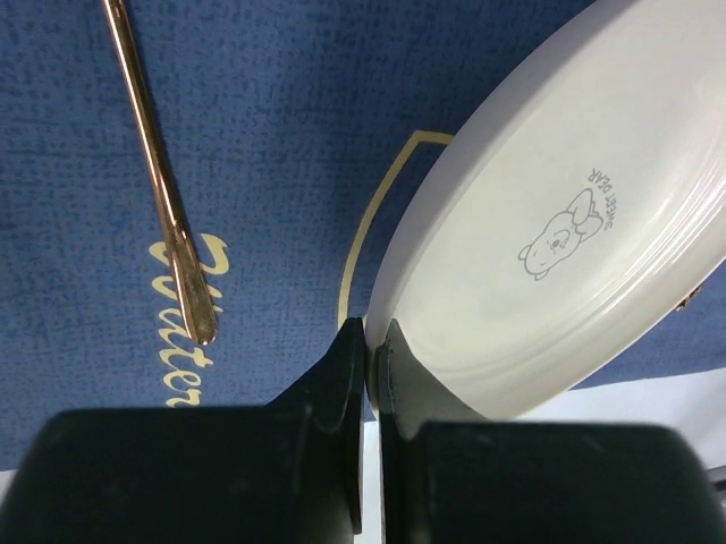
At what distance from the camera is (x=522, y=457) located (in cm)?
3.2

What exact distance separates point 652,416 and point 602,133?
1.008ft

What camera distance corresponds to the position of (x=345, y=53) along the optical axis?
0.124 metres

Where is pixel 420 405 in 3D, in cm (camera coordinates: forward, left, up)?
(7.9, -0.9, -2.4)

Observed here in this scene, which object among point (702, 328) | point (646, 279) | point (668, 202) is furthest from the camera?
point (702, 328)

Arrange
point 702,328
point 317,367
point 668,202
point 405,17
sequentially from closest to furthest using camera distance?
point 317,367, point 405,17, point 668,202, point 702,328

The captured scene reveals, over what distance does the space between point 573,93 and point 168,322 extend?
153 millimetres

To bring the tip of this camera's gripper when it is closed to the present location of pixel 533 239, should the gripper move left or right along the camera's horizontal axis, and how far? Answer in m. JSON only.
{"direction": "right", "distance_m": 0.060}

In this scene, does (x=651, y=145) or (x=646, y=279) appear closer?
(x=651, y=145)

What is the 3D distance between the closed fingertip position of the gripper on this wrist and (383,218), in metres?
0.041

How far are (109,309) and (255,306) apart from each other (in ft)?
0.163

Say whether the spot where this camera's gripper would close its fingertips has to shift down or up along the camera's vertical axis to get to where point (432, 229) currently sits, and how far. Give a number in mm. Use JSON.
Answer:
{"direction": "up", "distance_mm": 30}

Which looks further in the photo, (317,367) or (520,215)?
(520,215)

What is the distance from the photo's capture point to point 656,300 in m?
0.218

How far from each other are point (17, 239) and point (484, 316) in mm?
165

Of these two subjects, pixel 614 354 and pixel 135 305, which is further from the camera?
pixel 614 354

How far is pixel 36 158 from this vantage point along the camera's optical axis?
11.8cm

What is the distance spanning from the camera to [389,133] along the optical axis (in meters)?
0.142

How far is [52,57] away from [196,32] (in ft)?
0.113

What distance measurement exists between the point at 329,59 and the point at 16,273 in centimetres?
11.5

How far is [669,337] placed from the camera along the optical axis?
27.5cm

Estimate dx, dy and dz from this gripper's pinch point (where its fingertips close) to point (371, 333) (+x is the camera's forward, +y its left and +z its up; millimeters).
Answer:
(-24, 0, 2)

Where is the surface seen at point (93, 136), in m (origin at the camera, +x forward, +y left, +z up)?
(0.118, 0.074, 0.037)

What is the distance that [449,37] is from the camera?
0.130 m

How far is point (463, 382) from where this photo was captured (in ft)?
0.678

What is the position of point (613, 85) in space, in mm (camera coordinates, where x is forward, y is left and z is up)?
(127, -71, 54)

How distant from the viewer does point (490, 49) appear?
0.135 meters
